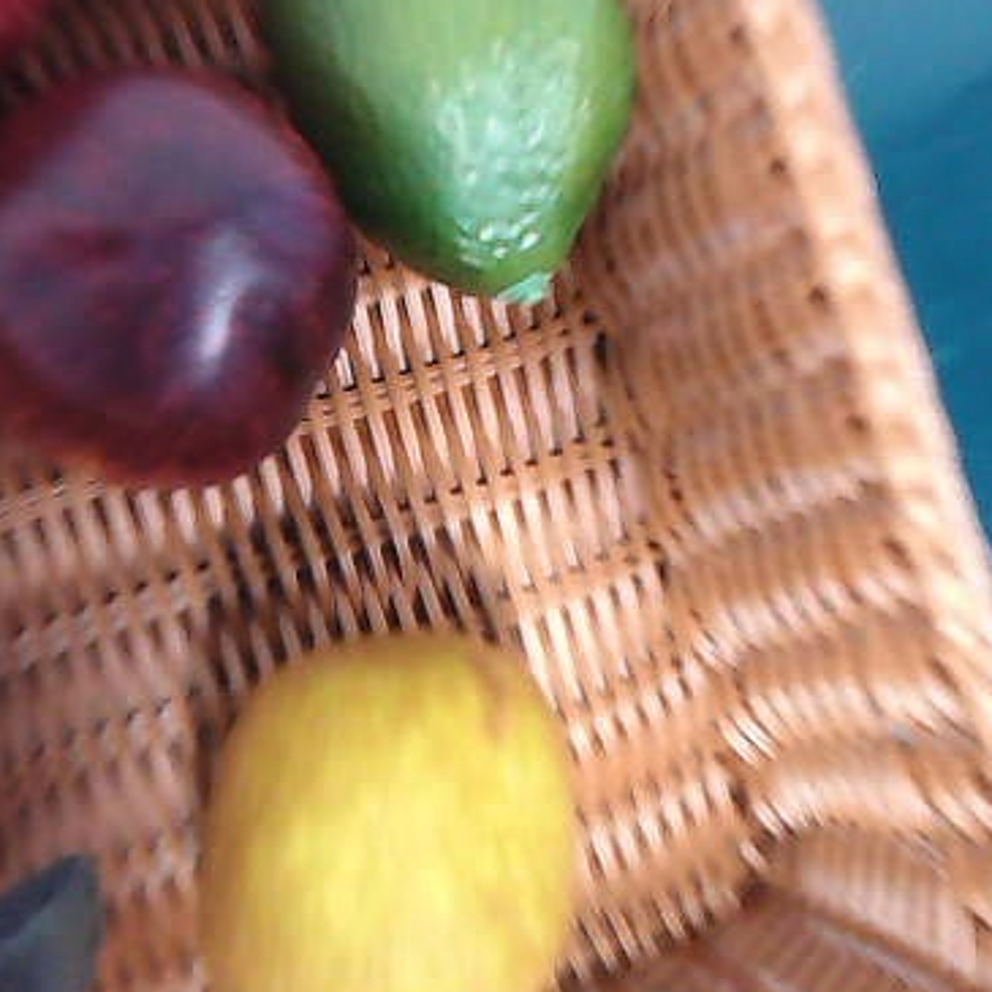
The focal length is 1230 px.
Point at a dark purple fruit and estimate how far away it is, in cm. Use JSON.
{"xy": [156, 267], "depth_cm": 16.4}
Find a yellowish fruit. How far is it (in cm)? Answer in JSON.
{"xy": [387, 860], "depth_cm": 17.7}
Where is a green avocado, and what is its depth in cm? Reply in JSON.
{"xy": [455, 85], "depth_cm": 18.2}
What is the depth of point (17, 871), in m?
0.212
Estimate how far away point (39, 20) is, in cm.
18.8
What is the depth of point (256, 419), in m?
0.182
